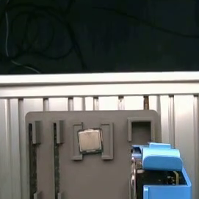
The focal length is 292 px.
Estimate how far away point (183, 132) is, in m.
0.46
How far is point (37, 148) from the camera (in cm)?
44.9
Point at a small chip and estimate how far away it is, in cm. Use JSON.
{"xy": [90, 141], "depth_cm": 44.1}
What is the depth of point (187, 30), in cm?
128.3
